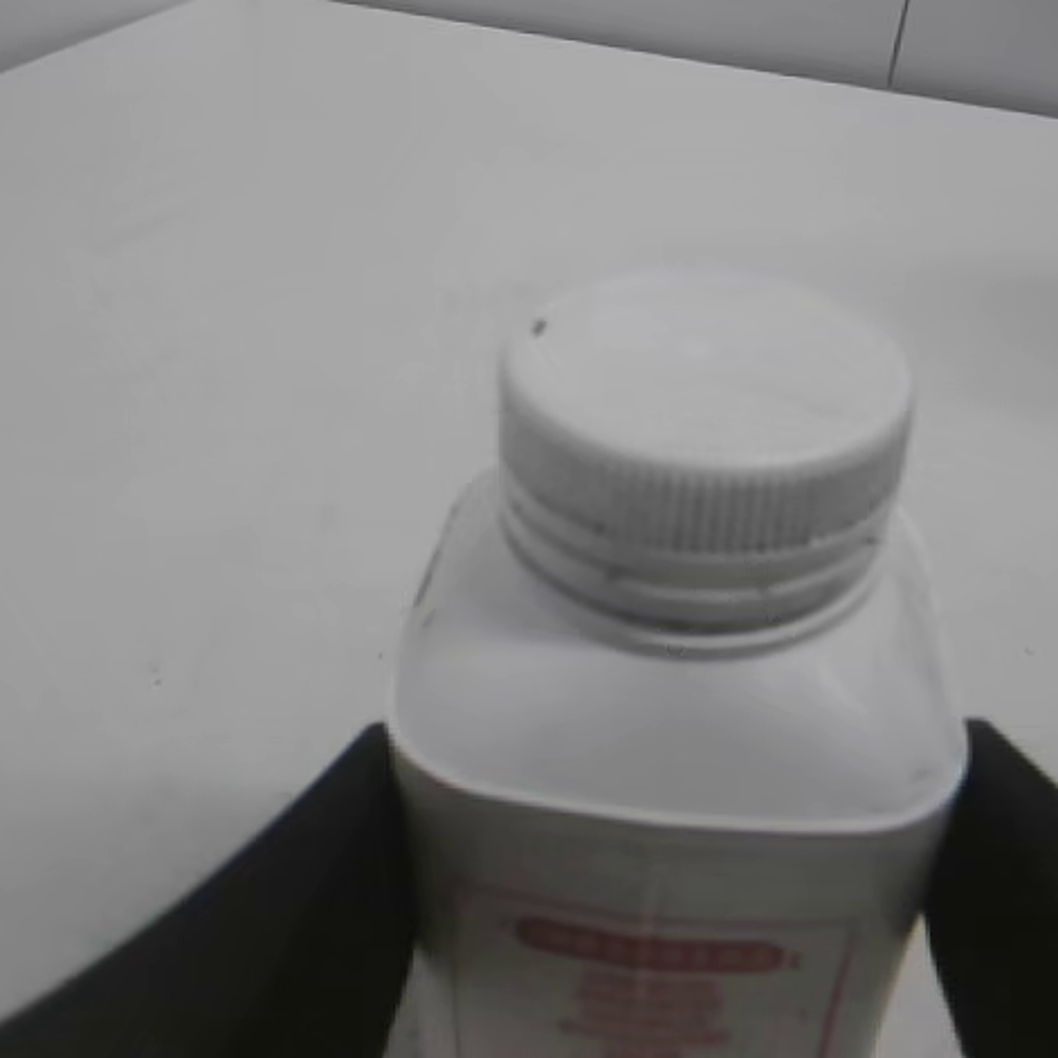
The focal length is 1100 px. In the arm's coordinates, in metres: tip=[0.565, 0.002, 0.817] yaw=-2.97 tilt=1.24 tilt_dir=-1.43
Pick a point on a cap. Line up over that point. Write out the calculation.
Cap: at (708, 441)
Where the gripper would land: (676, 808)
Error right in the picture ~ -0.002 m
Error up in the picture ~ 0.006 m
Picture right, in the arm's axes = (cos(yaw), sin(yaw)) = (cos(-2.97), sin(-2.97)) = (-0.985, -0.171)
Picture up, in the arm's axes = (-sin(yaw), cos(yaw)) = (0.171, -0.985)
Move = error right * picture right + error up * picture up = -0.002 * (-0.985, -0.171) + 0.006 * (0.171, -0.985) = (0.003, -0.006) m
Target = tip + move = (0.565, 0.002) + (0.003, -0.006) = (0.568, -0.004) m
Length of the move = sqrt(0.003**2 + (-0.006)**2) = 0.007 m
Lined up before the move (within 0.02 m)? 0.007 < 0.02, so yes
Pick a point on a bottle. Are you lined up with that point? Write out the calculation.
Bottle: at (675, 746)
Where the gripper would land: (676, 808)
Error right in the picture ~ -0.003 m
Error up in the picture ~ -0.009 m (measured parallel to the ground, though from here the point appears above the landing spot)
Picture right, in the arm's axes = (cos(yaw), sin(yaw)) = (cos(-2.97), sin(-2.97)) = (-0.985, -0.171)
Picture up, in the arm's axes = (-sin(yaw), cos(yaw)) = (0.171, -0.985)
Move = error right * picture right + error up * picture up = -0.003 * (-0.985, -0.171) + (-0.009) * (0.171, -0.985) = (0.001, 0.009) m
Target = tip + move = (0.565, 0.002) + (0.001, 0.009) = (0.566, 0.011) m
Length of the move = sqrt(0.001**2 + 0.009**2) = 0.009 m
Lined up (within 0.02 m)? 0.009 < 0.02, so yes
